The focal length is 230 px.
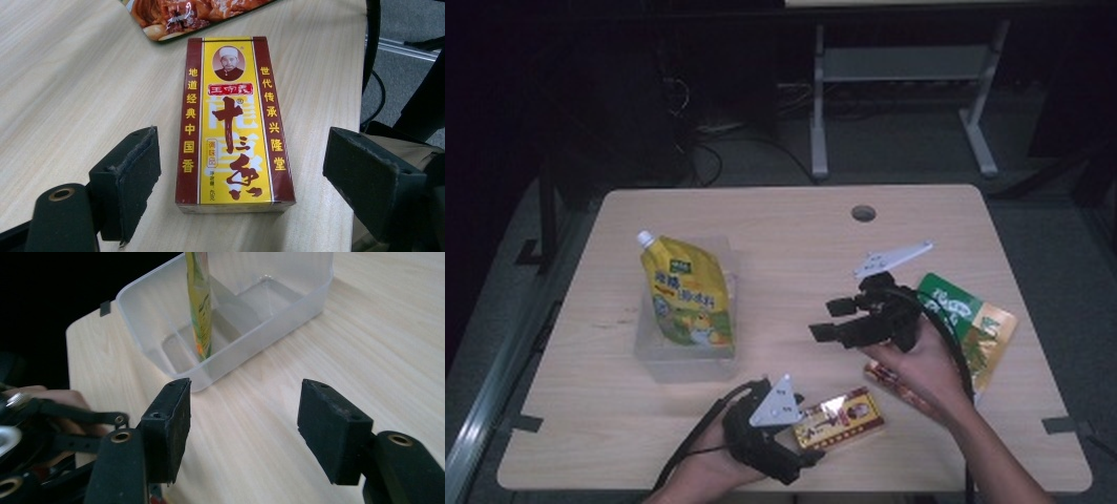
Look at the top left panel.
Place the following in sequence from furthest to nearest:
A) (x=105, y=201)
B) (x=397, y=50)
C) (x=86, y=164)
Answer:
(x=397, y=50) → (x=86, y=164) → (x=105, y=201)

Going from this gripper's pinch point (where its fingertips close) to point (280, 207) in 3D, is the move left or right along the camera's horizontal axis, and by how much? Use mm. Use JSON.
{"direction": "right", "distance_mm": 20}

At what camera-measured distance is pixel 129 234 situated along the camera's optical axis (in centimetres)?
7.1

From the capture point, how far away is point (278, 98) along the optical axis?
16.9 cm

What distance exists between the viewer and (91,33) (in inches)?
8.11

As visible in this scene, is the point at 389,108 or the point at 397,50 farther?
the point at 397,50

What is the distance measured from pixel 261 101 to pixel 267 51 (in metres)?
0.043

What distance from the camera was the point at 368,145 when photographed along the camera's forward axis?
3.06 inches

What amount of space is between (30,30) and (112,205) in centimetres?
23.2

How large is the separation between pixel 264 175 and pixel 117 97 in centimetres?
12.4

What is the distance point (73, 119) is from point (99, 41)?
0.081 m

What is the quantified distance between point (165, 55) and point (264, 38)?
3.28 inches

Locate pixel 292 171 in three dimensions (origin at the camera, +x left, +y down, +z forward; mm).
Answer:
(-43, 28, 141)

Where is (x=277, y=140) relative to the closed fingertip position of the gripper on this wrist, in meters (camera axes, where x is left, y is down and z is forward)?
(-0.020, 0.000, 0.011)

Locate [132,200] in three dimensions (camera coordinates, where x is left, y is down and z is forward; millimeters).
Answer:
(29, 24, 73)

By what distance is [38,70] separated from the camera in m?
0.183

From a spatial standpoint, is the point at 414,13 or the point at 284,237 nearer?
the point at 284,237

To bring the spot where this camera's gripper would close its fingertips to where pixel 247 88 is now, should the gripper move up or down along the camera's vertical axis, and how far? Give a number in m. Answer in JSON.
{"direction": "up", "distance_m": 0.031}

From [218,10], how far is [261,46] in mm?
76

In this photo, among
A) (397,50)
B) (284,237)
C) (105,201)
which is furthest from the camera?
(397,50)

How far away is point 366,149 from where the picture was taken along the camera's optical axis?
0.246ft

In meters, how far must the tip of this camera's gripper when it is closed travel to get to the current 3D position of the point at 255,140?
0.014

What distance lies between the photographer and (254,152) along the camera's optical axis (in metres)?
0.121

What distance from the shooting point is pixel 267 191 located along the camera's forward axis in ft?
0.363

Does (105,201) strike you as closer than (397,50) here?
Yes

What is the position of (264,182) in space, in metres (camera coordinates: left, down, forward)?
(-0.020, 0.028, 0.113)

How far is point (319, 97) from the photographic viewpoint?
16.9 centimetres
